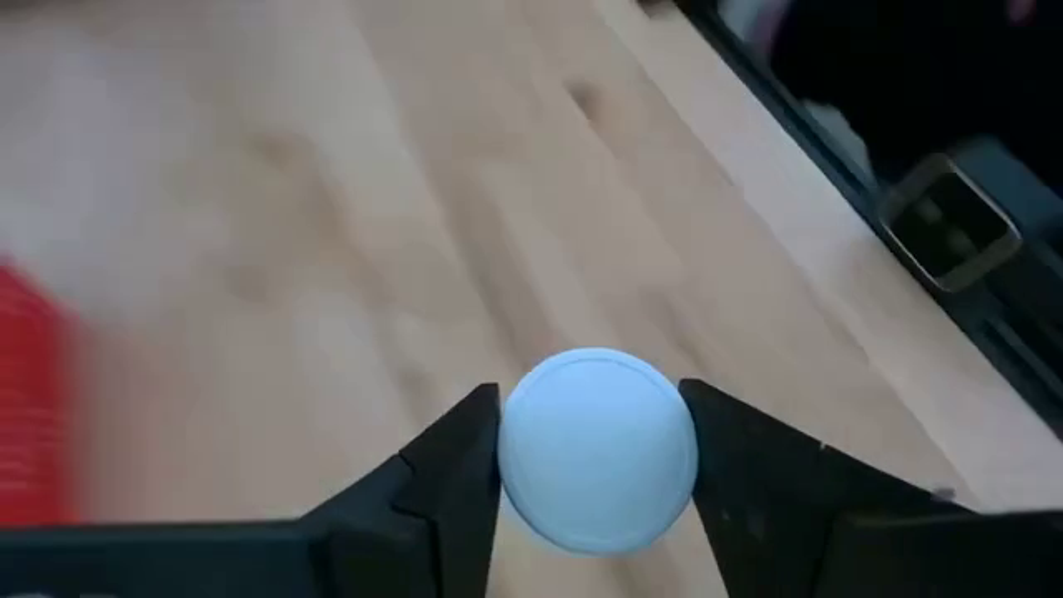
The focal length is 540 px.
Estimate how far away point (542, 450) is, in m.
0.09
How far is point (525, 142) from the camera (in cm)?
27.2
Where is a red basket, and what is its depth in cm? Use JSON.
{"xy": [35, 482], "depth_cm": 19.8}
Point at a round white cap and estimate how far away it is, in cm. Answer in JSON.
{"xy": [595, 432], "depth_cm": 9.3}
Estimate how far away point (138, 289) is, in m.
0.25
